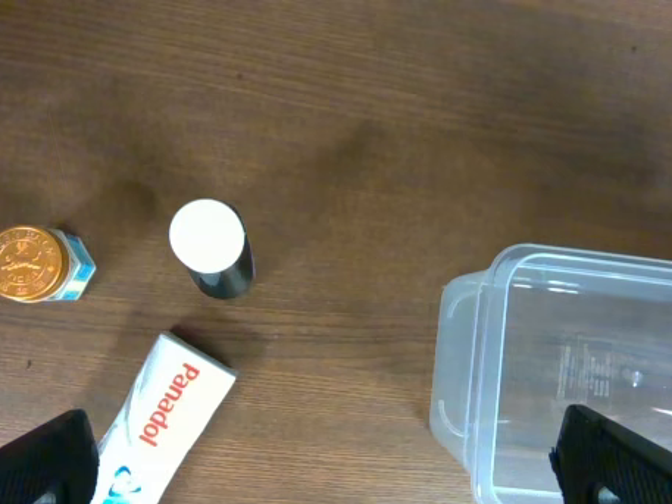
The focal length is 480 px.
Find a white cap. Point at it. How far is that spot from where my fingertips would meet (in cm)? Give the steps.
Where the fingertips would meet: pixel (326, 434), depth ≈ 9.5 cm
White cap: pixel (209, 252), depth ≈ 19.8 cm
Ahead = object depth - fingertip depth = 19.8 - 9.5 = 10.3 cm
Right of the fingertips ≈ -5.0 cm
Down from the fingertips ≈ -3.9 cm
Distance = √(ahead² + right² + down²) = √(10.3² + (-5.0)² + (-3.9)²) = 12.1 cm
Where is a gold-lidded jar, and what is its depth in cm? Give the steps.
Pixel: (33, 265)
Edge pixels: (39, 227), (39, 301)
Apparent size = 301 - 227 = 74 px
Actual size ≈ 3.9 cm
Depth = focal length · actual size / apparent size = 480 · 3.9 / 74 = 25.3 cm
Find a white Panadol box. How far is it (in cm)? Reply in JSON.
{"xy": [161, 440], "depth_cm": 26.2}
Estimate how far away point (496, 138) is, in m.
0.34
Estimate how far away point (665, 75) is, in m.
0.36
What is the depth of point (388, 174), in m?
0.33
